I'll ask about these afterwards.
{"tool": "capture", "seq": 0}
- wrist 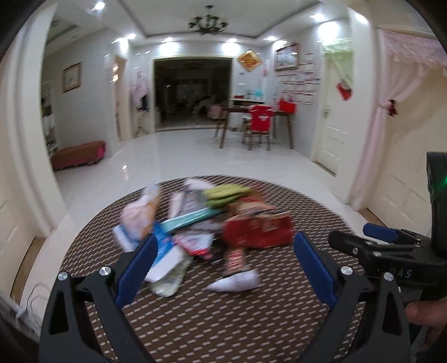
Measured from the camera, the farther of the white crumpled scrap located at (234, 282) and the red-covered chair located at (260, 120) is the red-covered chair.
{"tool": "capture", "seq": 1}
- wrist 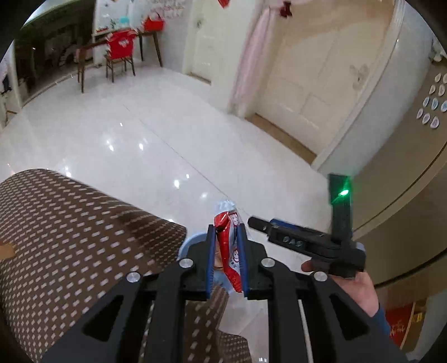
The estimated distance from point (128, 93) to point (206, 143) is 1.35 metres.
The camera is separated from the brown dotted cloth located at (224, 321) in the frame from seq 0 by 0.16 metres.
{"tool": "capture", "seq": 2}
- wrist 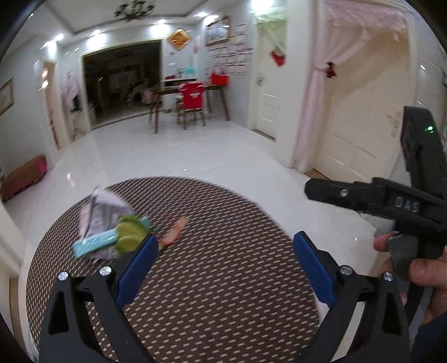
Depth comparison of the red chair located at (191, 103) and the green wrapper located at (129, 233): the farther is the red chair.
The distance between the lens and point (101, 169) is 1.77 metres.
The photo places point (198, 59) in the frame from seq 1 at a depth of 2.01 metres.
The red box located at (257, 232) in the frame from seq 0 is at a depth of 0.25 metres.
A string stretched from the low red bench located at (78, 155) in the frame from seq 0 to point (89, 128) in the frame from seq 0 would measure 0.54 metres.
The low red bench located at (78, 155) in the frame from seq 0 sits 2.14 metres from the camera.
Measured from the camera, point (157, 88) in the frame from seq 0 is 4.04 metres away.
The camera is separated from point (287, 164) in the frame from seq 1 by 1.38 metres.
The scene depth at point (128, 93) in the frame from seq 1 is 1.63 metres.
